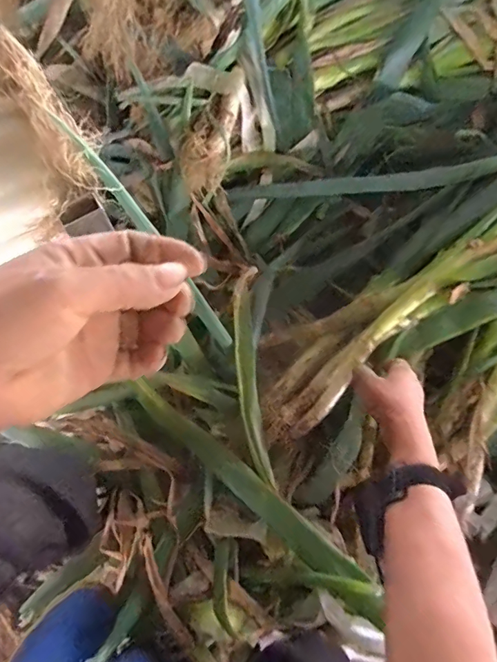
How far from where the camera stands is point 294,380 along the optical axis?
618 millimetres

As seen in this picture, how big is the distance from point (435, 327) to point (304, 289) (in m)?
0.206

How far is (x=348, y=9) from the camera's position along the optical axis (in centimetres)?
76.4

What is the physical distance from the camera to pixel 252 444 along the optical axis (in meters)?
0.556

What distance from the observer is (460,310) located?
60.8 centimetres

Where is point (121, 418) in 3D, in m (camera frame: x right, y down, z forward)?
(-0.178, 0.124, 0.611)

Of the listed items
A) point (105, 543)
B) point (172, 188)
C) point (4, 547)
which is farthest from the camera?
point (172, 188)

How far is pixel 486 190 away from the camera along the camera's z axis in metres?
0.705

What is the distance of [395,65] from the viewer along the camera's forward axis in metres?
0.751

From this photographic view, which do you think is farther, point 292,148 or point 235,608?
point 292,148

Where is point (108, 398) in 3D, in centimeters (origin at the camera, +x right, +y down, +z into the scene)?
(-18.9, 9.3, 58.9)

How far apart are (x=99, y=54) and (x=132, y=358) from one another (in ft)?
2.396

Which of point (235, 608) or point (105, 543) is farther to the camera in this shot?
point (105, 543)

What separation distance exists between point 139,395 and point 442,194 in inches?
22.63

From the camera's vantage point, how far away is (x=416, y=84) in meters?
0.792

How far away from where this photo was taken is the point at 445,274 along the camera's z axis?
0.612 m

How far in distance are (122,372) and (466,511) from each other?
1.598 feet

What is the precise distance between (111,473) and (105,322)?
0.398 metres

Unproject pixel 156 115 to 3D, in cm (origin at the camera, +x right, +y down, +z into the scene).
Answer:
(-14.0, -32.6, 69.1)

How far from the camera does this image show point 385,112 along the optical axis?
2.460ft

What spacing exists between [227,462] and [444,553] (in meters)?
0.308

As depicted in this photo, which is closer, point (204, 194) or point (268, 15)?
point (204, 194)

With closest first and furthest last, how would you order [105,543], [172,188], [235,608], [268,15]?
[235,608] → [105,543] → [172,188] → [268,15]
